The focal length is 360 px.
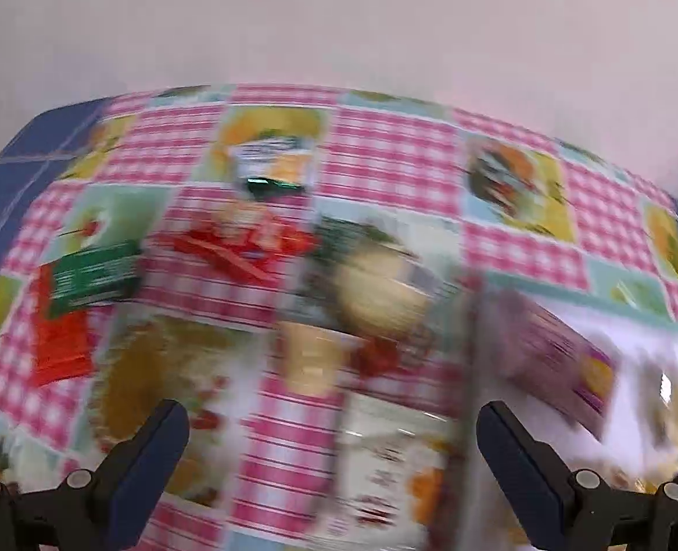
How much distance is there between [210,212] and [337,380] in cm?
17.1

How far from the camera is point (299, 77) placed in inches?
14.40

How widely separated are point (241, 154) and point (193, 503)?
0.257 meters

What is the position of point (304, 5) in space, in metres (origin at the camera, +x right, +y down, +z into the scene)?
(-0.033, -0.285, 0.296)

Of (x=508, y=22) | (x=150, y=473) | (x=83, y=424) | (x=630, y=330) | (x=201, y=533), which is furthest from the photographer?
(x=508, y=22)

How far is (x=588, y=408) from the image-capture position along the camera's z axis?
0.166 meters

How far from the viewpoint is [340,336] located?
182 millimetres

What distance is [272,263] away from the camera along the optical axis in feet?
0.661

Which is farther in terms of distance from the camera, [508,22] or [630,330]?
[508,22]

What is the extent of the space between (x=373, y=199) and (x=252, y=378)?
0.554ft

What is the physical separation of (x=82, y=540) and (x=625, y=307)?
1.052ft

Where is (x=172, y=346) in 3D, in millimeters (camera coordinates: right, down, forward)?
(-109, 45, 213)

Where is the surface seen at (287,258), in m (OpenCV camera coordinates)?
(-0.036, -0.012, 0.251)

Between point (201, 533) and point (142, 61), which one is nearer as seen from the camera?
point (201, 533)

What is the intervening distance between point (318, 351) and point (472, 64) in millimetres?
334

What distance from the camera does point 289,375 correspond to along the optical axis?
186 millimetres

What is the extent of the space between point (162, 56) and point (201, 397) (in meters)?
0.420

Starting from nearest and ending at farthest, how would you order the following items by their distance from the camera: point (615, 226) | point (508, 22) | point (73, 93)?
point (508, 22) < point (615, 226) < point (73, 93)

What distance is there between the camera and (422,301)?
18.6 cm

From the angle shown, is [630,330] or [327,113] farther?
[327,113]

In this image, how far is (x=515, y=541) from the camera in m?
0.147

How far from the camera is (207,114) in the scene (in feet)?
1.136

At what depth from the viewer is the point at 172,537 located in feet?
0.478
